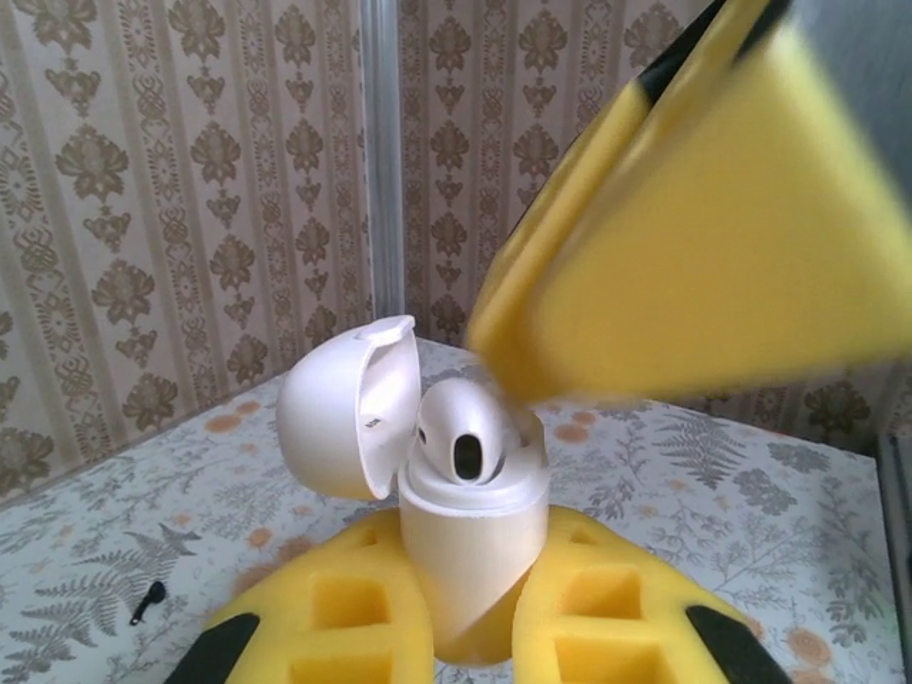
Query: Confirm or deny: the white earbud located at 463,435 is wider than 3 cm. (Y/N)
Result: N
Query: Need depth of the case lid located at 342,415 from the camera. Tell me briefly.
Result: Looks like 6.6 cm.
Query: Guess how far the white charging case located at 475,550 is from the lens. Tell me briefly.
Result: The camera is 6.7 cm from the white charging case located at 475,550.
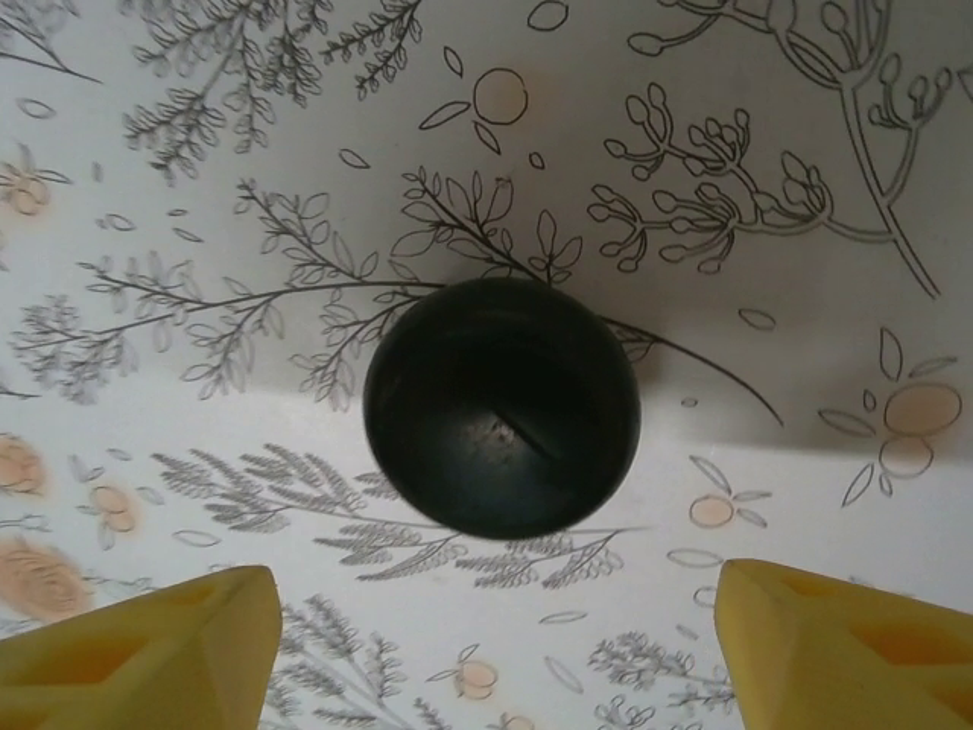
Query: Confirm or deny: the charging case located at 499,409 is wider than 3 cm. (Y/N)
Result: Y
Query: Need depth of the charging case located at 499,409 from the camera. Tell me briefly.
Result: Looks like 9.9 cm.
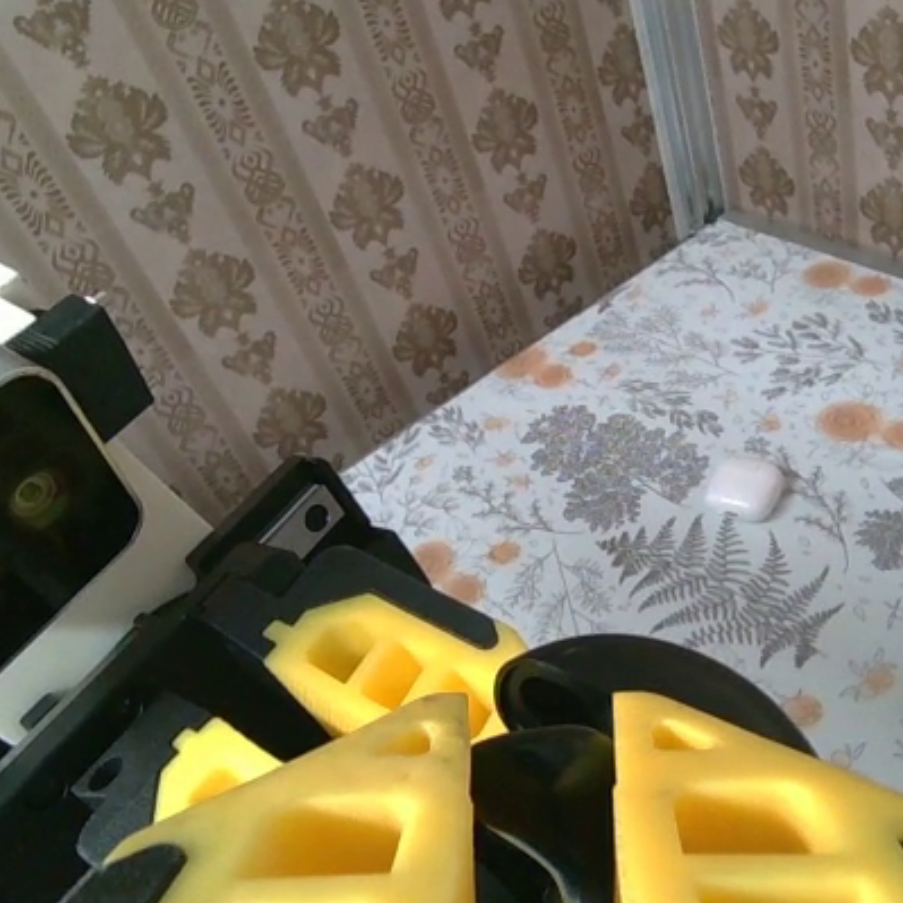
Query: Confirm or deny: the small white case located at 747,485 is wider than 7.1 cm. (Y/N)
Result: N
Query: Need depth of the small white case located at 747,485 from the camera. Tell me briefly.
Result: Looks like 56.3 cm.
